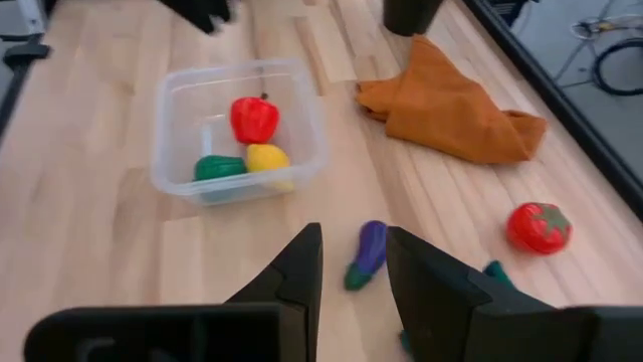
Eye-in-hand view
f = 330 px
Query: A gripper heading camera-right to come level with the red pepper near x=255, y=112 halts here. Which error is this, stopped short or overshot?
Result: Overshot
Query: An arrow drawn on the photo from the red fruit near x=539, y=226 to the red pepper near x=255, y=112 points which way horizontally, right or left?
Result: Left
